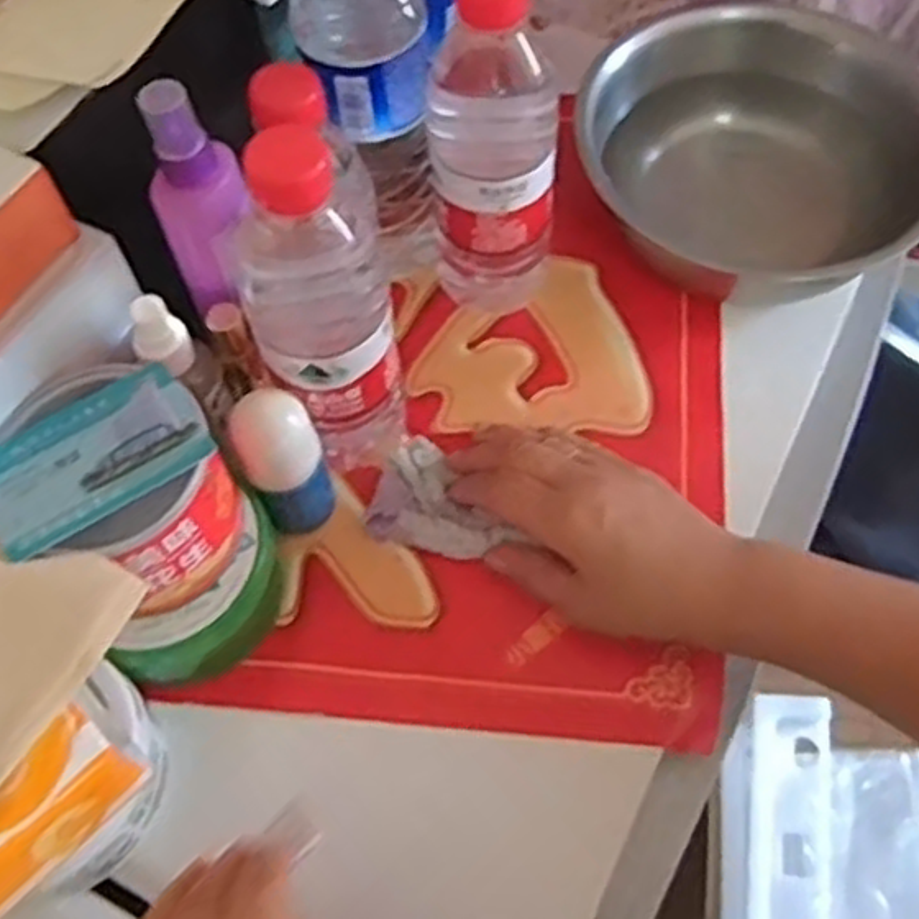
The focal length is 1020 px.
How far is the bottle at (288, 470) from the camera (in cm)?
48.4
